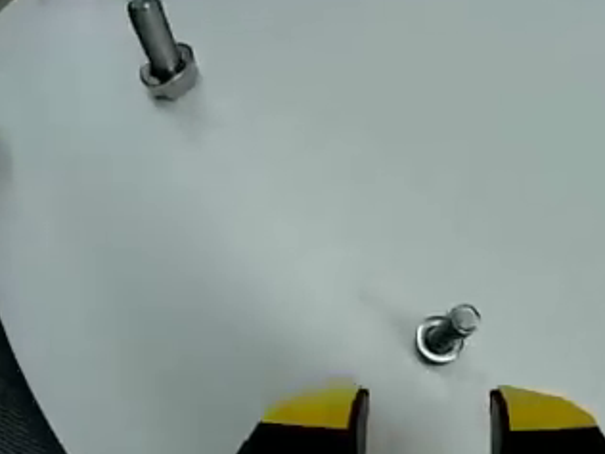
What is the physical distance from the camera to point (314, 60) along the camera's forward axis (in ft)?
0.776

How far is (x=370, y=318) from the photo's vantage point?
0.170 meters

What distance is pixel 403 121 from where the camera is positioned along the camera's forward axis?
21.0cm

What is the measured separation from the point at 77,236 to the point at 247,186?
10.8 cm

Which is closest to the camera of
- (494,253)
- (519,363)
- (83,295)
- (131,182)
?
(519,363)

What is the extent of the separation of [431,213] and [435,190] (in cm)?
1.3

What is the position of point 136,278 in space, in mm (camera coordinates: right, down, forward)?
(-86, 26, 194)

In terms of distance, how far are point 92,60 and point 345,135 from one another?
0.223m

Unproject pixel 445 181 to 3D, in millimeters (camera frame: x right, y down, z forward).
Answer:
(71, -23, 192)

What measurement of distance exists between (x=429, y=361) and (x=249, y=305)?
0.082 metres

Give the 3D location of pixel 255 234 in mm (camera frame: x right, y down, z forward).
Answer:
(-23, 4, 194)

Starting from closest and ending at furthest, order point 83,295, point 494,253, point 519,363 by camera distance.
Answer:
1. point 519,363
2. point 494,253
3. point 83,295

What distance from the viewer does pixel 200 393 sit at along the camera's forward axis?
16.7 cm

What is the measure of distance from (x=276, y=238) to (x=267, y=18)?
0.168 m

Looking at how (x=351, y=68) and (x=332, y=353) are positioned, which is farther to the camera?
(x=351, y=68)

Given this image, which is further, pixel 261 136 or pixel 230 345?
pixel 261 136

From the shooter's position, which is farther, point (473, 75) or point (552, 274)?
point (473, 75)

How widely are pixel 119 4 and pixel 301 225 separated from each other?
11.38 inches

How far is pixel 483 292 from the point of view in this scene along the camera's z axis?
0.547 ft

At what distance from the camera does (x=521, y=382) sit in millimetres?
148

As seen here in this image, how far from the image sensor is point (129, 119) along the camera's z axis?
239 millimetres

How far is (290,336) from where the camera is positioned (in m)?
0.172

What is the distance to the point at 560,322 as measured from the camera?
6.09 inches
